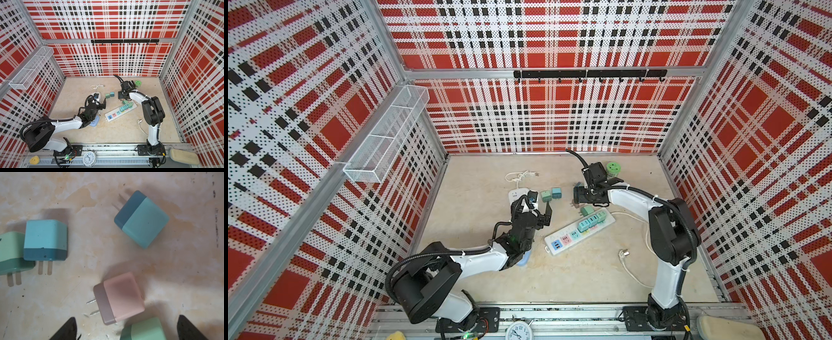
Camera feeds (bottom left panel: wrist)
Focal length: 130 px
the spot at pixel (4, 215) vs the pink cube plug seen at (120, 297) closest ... the pink cube plug seen at (120, 297)
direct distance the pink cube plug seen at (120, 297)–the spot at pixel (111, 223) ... 3.3 inches
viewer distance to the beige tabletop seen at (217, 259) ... 5.2 inches
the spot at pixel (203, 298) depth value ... 5.3 inches
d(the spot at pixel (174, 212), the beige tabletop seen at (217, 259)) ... 2.8 inches
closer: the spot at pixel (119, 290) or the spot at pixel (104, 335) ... the spot at pixel (119, 290)
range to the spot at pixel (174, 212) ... 5.6 inches
